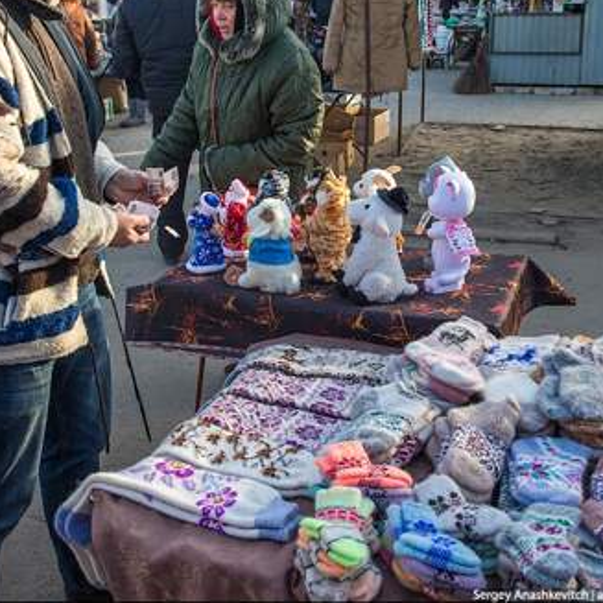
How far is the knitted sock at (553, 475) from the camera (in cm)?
182.6
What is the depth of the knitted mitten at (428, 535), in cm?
159.2
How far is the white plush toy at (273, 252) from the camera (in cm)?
287.1
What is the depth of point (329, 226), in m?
2.959
